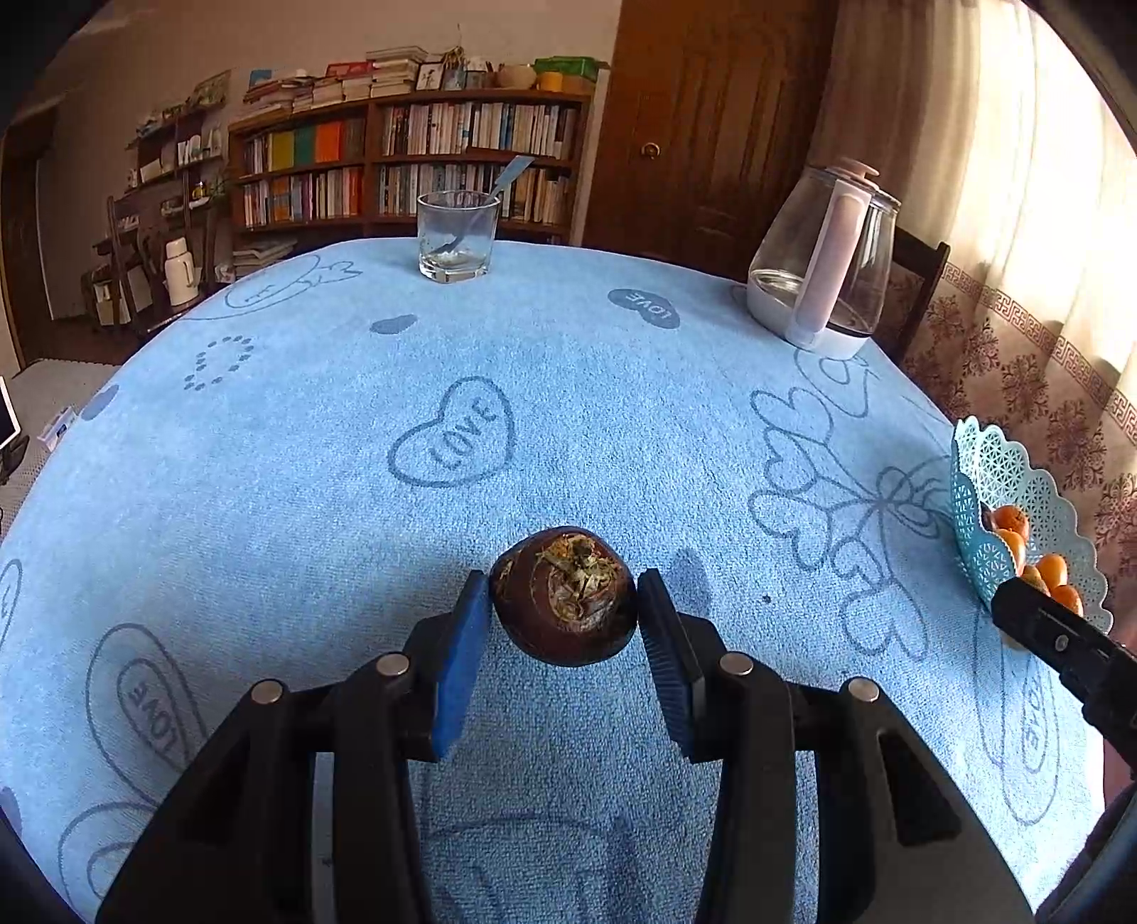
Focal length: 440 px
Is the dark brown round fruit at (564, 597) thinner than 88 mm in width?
yes

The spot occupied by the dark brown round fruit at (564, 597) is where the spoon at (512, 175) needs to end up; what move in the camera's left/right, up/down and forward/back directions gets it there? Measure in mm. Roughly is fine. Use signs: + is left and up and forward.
-42, -269, -186

